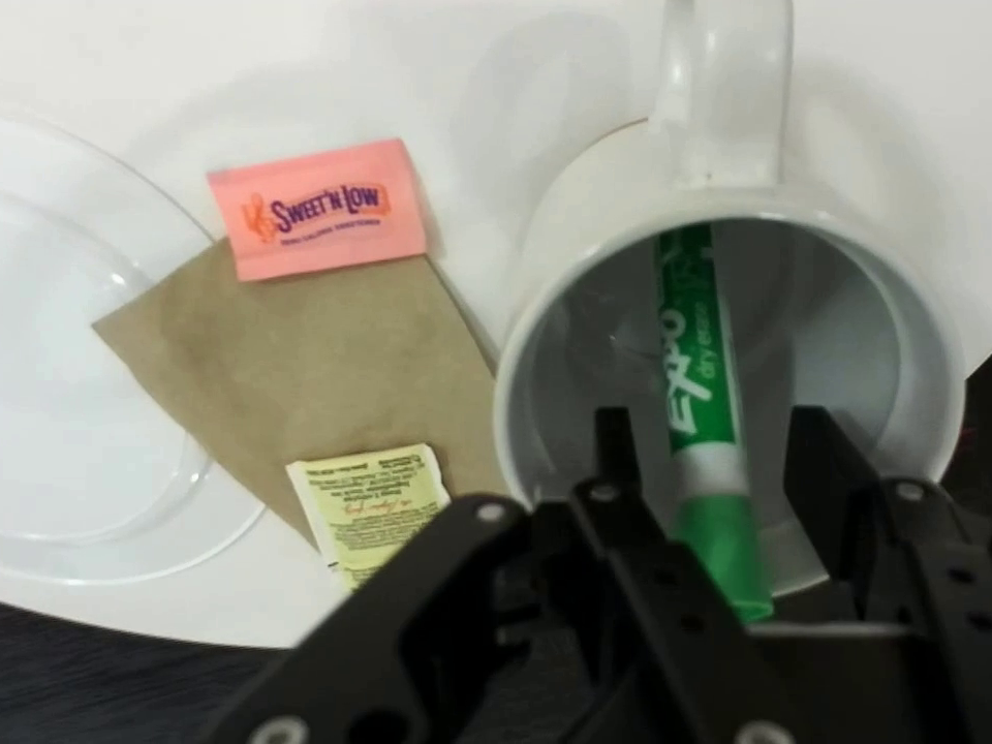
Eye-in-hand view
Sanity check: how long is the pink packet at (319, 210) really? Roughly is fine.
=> 60 millimeters
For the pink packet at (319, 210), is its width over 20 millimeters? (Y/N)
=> Y
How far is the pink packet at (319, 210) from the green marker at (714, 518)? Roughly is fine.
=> 153 millimeters
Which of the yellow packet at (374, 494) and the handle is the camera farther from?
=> the yellow packet
